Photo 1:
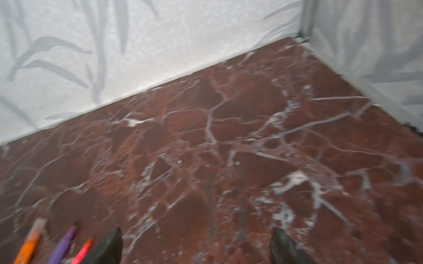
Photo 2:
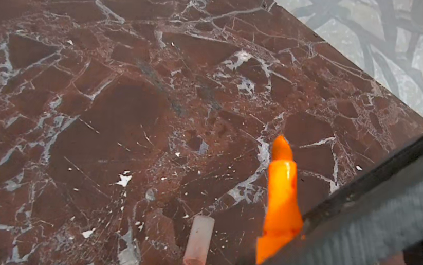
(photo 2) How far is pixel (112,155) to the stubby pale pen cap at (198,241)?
It comes to 9.8 cm.
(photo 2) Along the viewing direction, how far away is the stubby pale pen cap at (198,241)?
I'd say 26.4 cm.
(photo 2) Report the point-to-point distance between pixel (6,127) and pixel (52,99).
Best guess: 4.3 cm.
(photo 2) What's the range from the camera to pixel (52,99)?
The depth is 33.4 cm.
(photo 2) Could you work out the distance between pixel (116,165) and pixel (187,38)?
I get 20.8 cm.
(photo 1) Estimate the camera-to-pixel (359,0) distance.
Looks like 38.3 cm.
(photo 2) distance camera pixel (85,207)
26.8 cm, roughly.
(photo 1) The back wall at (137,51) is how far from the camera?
The camera is 44.5 cm from the back wall at (137,51).
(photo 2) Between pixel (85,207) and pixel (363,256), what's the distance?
Roughly 24.2 cm in a straight line.
